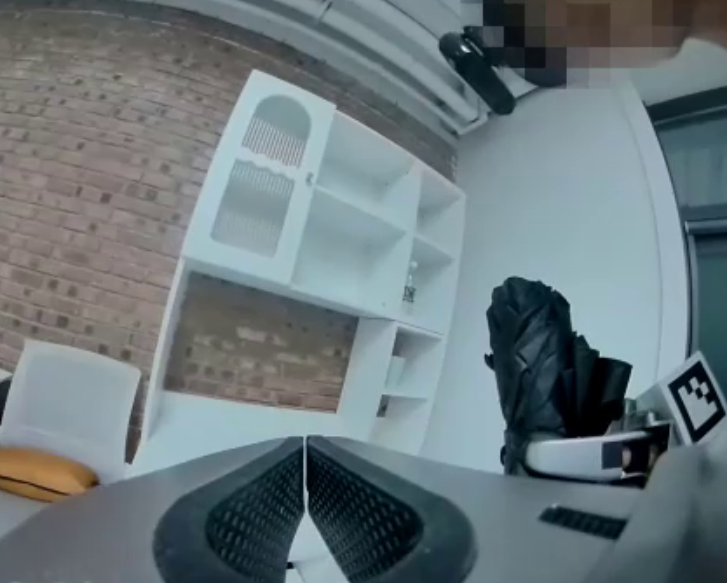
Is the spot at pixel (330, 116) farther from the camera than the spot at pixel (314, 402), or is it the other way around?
The spot at pixel (314, 402).
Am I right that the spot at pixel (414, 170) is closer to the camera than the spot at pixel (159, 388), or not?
No.
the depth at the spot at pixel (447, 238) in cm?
118.0 cm.
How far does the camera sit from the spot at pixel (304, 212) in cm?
70.9 cm.
